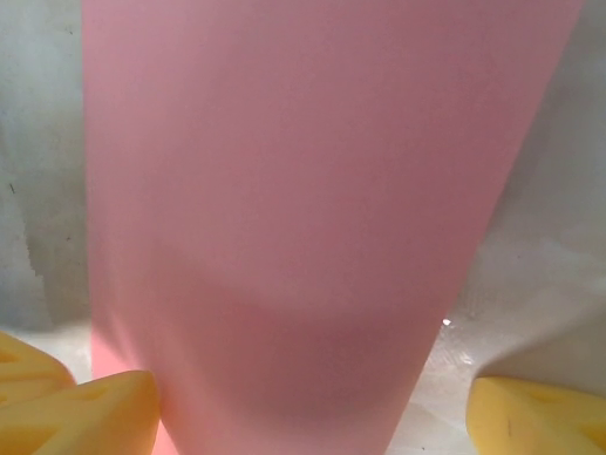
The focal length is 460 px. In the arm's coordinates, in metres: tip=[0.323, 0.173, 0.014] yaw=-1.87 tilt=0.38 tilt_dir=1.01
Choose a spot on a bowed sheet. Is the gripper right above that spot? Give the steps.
Bowed sheet: at (317, 167)
Where the gripper would land: (322, 388)
Gap right in the picture ≈ -0.001 m
Gap up in the picture ≈ 0.047 m
Picture right, in the arm's axes = (cos(yaw), sin(yaw)) = (cos(-1.87), sin(-1.87)) = (-0.295, -0.956)
Picture up, in the arm's axes = (-sin(yaw), cos(yaw)) = (0.956, -0.295)
Move = gap right * picture right + gap up * picture up = -0.001 * (-0.295, -0.956) + 0.047 * (0.956, -0.295) = (0.045, -0.013) m
New position = tip + move = (0.323, 0.173) + (0.045, -0.013) = (0.368, 0.160) m
Distance to move = sqrt(0.045^2 + (-0.013)^2) = 0.047 m
Lined up (within 0.02 m)? 0.047 >= 0.02, so no
